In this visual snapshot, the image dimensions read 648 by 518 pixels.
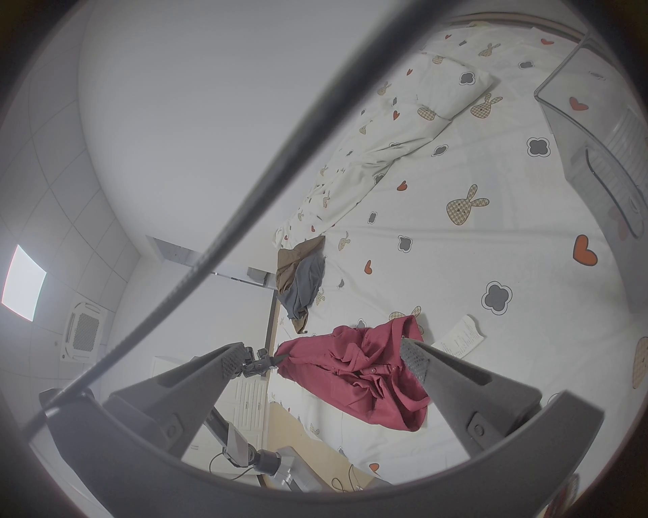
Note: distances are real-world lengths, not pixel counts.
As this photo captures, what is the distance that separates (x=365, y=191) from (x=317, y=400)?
76.9cm

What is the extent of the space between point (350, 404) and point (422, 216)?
0.446m

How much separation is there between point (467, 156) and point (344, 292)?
50.7cm

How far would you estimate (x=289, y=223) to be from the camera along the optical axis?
139.2 centimetres

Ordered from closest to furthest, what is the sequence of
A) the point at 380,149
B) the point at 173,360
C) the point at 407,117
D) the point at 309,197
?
the point at 407,117 < the point at 380,149 < the point at 309,197 < the point at 173,360

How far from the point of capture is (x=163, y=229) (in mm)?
1782

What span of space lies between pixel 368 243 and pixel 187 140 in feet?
4.560

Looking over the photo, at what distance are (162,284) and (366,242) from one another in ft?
11.722

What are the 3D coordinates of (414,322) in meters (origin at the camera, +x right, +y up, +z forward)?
(0.166, -0.115, 0.287)

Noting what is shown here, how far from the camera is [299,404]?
607 millimetres

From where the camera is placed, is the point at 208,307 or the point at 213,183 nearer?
the point at 213,183

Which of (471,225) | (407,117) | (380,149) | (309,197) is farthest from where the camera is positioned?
(309,197)

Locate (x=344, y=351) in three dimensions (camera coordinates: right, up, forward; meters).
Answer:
(0.052, -0.223, 0.391)

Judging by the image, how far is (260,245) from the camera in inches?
75.90

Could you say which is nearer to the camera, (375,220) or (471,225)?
(471,225)

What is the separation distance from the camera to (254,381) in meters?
2.168

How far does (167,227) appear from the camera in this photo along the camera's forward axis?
5.713ft

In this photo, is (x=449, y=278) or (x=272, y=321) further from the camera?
(x=272, y=321)

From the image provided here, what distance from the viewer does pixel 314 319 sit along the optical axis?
732mm

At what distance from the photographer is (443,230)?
0.301 m

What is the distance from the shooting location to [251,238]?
1833 mm

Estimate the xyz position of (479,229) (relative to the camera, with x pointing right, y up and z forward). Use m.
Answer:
(0.264, 0.050, 0.233)

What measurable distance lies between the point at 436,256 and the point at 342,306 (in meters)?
0.342
